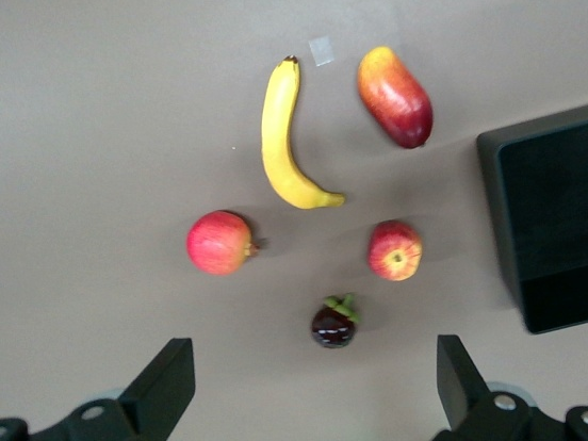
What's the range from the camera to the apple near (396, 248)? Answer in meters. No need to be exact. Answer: That's 0.50 m.
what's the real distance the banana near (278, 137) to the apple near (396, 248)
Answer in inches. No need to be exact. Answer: They're about 8 in apart.
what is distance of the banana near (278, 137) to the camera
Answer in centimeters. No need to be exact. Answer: Roughly 48 cm from the viewpoint.
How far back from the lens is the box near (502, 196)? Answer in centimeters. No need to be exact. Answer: 45 cm or so.
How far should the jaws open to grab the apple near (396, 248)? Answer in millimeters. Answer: It measures about 66 mm.
